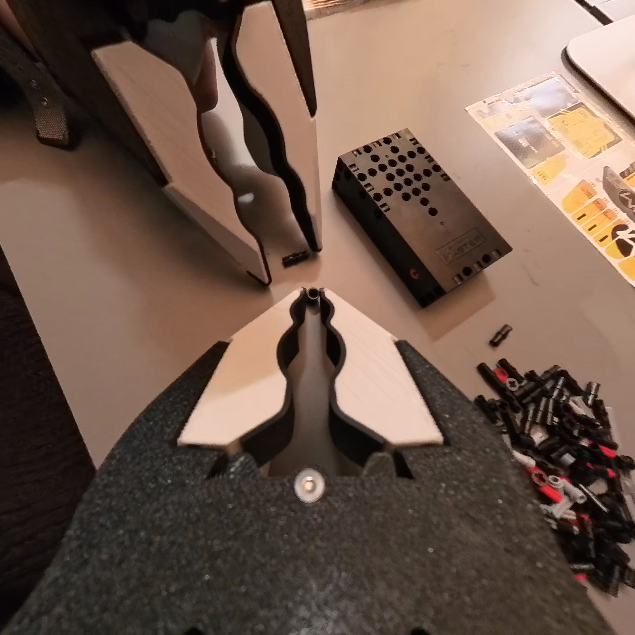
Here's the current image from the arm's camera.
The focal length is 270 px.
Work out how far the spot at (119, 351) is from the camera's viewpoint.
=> about 137 millimetres
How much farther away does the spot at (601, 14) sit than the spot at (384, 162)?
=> about 135 millimetres
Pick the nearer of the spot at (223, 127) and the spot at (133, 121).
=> the spot at (133, 121)
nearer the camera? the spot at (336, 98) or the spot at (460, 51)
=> the spot at (336, 98)
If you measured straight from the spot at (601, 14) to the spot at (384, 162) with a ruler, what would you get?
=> about 395 millimetres
